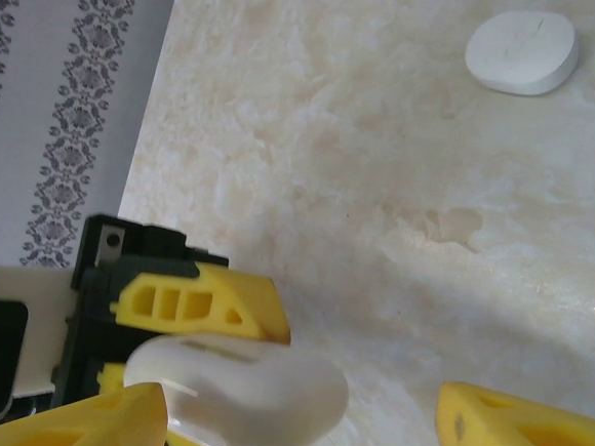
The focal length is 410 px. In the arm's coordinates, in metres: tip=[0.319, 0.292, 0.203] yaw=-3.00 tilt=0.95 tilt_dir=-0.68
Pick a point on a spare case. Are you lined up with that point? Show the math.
Spare case: at (520, 51)
Going straight down, the gripper lands at: (301, 402)
Offset right in the picture ≈ 0.020 m
Offset up in the picture ≈ 0.170 m
Picture right, in the arm's axes = (cos(yaw), sin(yaw)) = (cos(-3.00), sin(-3.00)) = (-0.990, -0.141)
Picture up, in the arm's axes = (-sin(yaw), cos(yaw)) = (0.141, -0.990)
Move = offset right * picture right + offset up * picture up = 0.020 * (-0.990, -0.141) + 0.170 * (0.141, -0.990) = (0.004, -0.171) m
Goal = tip + move = (0.319, 0.292) + (0.004, -0.171) = (0.323, 0.121) m
Distance to move = sqrt(0.004^2 + (-0.171)^2) = 0.171 m
Lined up (within 0.02 m)? 0.171 >= 0.02, so no
